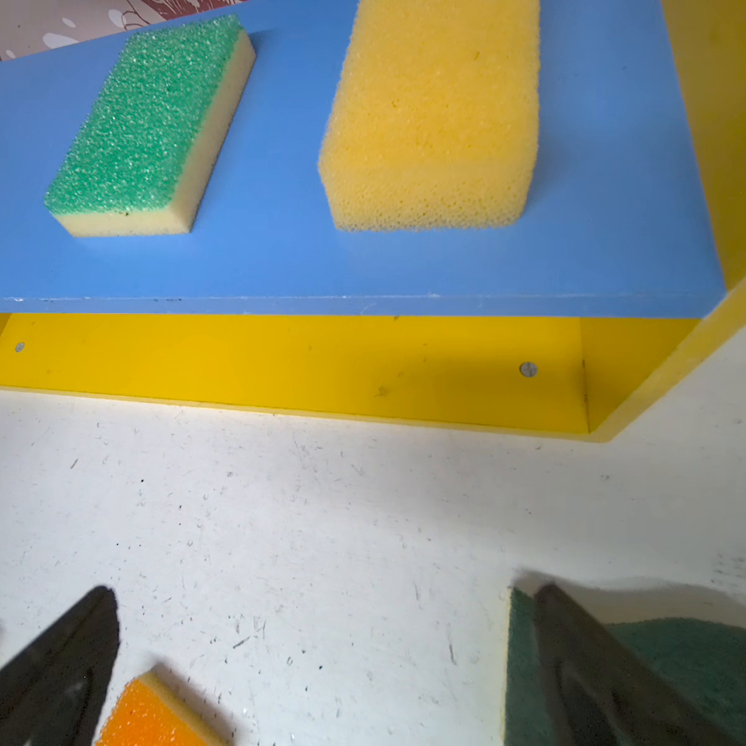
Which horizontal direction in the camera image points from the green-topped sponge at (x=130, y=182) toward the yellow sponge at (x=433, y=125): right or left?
right
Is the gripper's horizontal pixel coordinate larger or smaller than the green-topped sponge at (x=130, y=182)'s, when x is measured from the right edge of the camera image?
smaller
